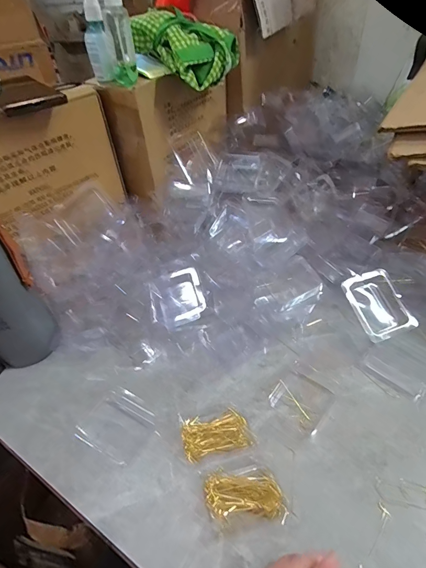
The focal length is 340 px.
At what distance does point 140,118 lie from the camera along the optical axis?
52.3 cm

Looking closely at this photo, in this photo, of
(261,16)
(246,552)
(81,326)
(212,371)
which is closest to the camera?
(246,552)

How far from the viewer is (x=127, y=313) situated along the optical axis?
1.623 feet

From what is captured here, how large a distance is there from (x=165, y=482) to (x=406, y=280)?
0.45 meters

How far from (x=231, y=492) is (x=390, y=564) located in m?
0.15

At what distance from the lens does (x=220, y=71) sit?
52.3 centimetres

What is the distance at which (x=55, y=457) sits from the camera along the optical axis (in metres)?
0.39

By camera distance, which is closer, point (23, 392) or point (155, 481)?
point (155, 481)

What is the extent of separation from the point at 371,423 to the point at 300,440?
0.09 m

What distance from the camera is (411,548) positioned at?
0.29 metres

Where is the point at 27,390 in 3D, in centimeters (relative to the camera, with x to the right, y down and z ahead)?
(-24.3, 14.1, 44.6)

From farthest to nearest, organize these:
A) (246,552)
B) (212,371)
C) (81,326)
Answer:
(81,326) → (212,371) → (246,552)

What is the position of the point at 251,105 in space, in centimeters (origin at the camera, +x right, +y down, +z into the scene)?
(8.4, -38.9, 73.3)

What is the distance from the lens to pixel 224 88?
69.6 cm

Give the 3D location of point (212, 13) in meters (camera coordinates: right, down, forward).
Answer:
(0.000, -0.523, 0.654)

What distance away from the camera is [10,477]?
67.5 centimetres

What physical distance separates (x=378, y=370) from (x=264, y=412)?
0.16 m

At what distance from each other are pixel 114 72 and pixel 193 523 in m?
0.61

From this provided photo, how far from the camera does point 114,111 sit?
1.733ft

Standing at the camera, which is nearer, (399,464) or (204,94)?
(399,464)

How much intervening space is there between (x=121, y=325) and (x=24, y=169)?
26.0cm

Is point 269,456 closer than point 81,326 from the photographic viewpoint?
Yes

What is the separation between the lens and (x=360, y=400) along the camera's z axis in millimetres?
396
